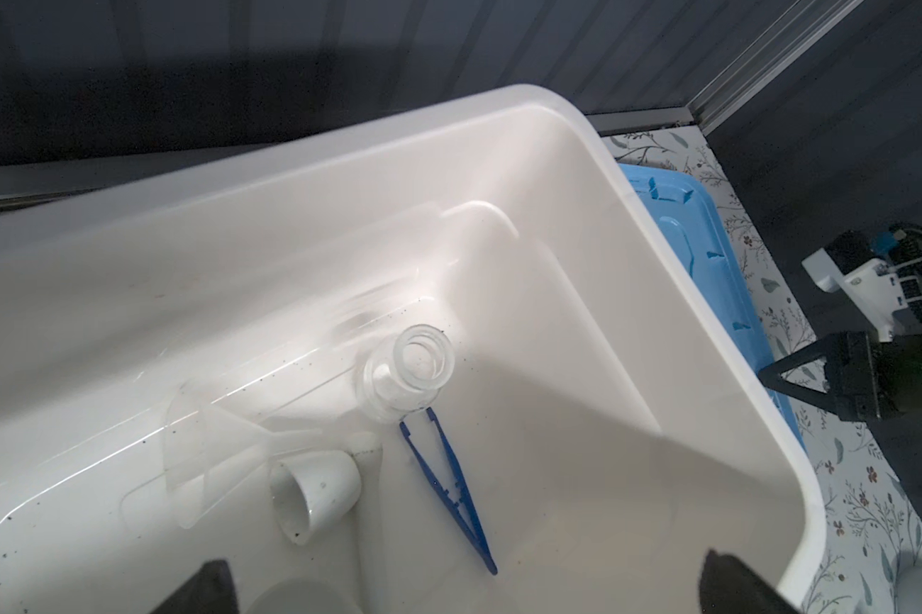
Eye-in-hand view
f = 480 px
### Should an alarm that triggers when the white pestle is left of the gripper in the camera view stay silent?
no

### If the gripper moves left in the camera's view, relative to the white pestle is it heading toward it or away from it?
toward it

